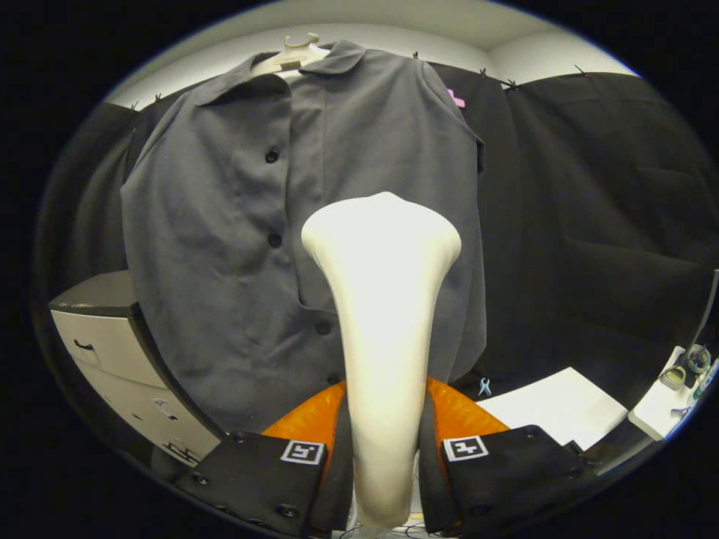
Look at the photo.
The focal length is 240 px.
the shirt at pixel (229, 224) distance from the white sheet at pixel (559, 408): 35.3 in
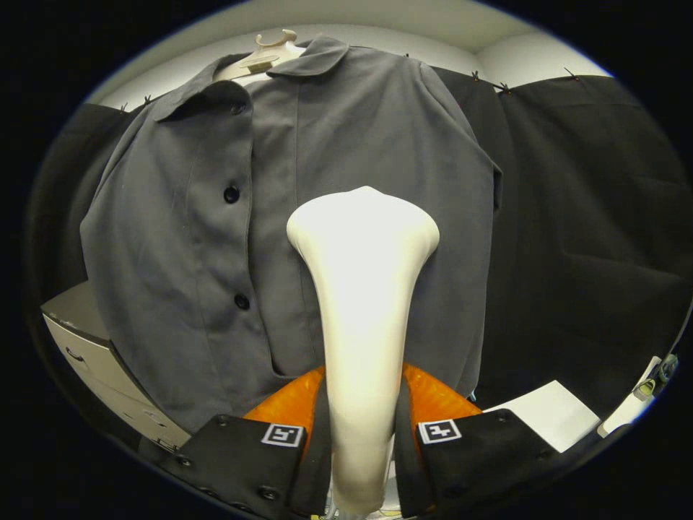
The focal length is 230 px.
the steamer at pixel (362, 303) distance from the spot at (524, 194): 41.0 in
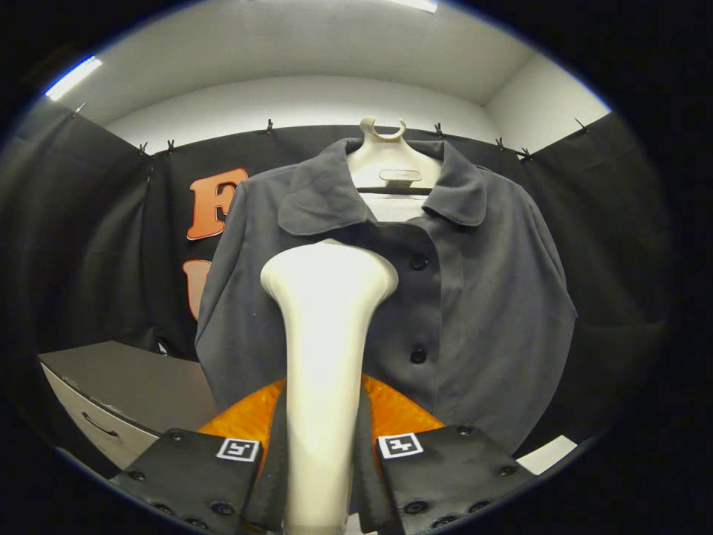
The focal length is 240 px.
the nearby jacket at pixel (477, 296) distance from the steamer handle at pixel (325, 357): 7.0 in
